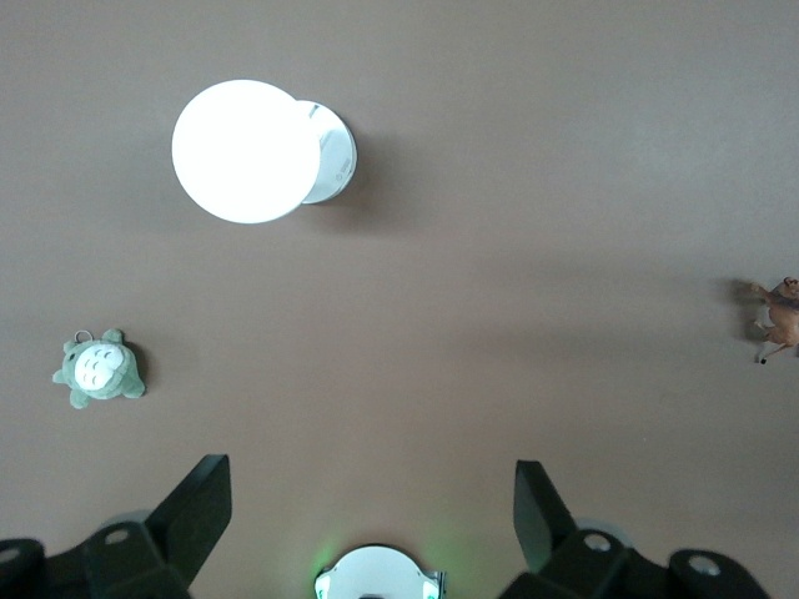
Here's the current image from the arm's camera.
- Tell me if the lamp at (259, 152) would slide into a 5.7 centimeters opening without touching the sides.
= No.
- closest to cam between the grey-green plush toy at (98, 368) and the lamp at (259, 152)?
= lamp
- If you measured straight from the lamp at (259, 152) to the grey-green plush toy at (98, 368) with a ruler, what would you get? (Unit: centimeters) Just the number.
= 40.4
